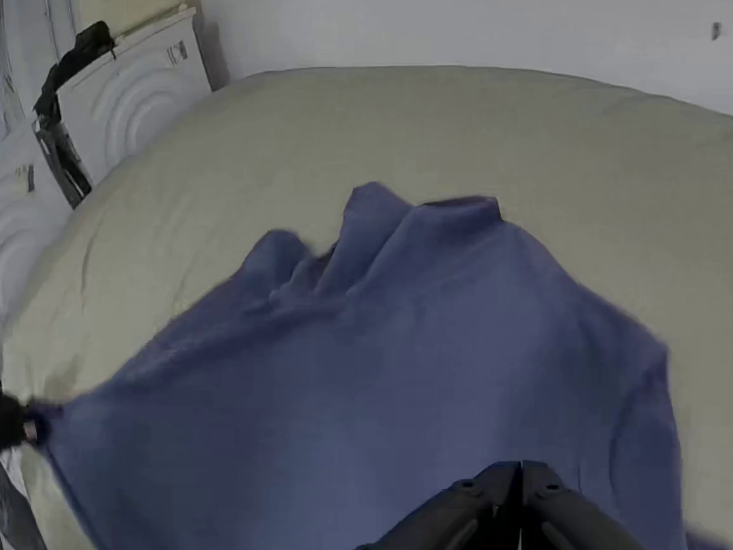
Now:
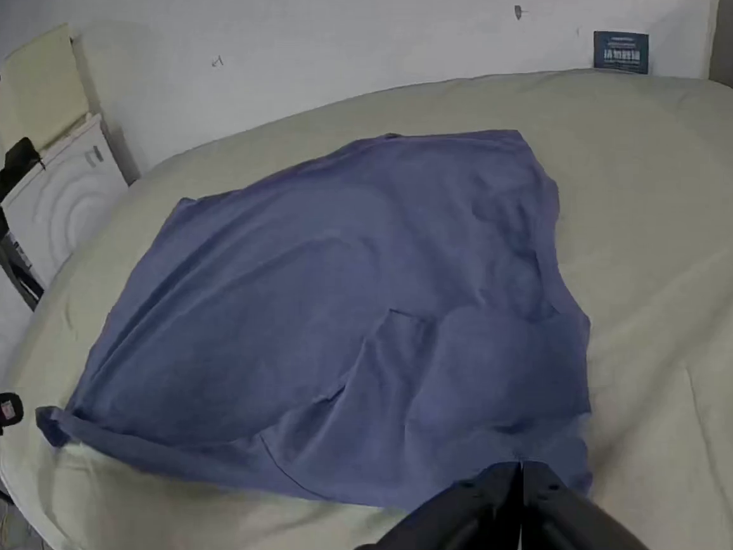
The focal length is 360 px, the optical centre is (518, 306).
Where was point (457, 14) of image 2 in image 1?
[643, 9]
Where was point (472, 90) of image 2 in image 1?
[646, 119]
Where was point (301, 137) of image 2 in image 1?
[411, 113]
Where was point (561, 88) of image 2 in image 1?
out of view
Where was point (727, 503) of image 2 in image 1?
out of view
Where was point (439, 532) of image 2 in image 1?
on the gripper
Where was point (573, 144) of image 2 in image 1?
out of view
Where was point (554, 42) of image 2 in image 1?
out of view
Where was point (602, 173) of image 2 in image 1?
out of view
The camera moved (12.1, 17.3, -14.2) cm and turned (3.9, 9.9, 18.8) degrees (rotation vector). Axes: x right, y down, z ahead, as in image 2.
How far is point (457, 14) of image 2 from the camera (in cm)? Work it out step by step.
Same point in image 1: (643, 9)
Lens distortion: too large to triangulate
Depth ≈ 78.1 cm
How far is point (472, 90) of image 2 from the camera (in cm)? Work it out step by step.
Same point in image 1: (646, 119)
Lens distortion: too large to triangulate
Depth ≈ 73.8 cm
